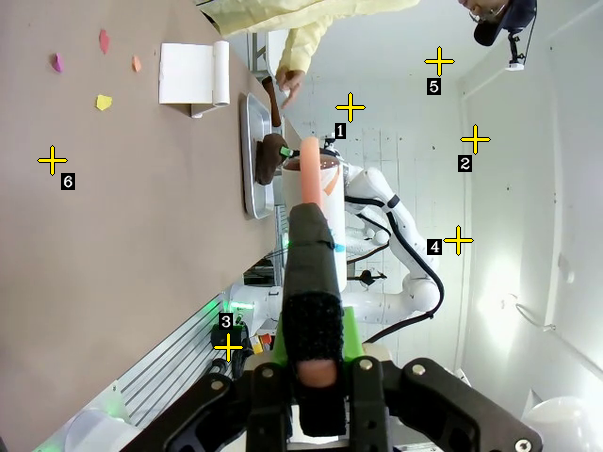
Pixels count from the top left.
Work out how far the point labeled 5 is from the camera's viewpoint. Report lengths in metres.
about 3.40 meters

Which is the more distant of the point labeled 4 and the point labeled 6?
the point labeled 4

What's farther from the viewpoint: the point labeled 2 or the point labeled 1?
the point labeled 1

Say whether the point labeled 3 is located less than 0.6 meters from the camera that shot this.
no

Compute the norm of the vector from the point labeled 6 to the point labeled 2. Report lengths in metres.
about 4.23 meters

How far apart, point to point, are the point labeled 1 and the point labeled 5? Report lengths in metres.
about 1.31 meters

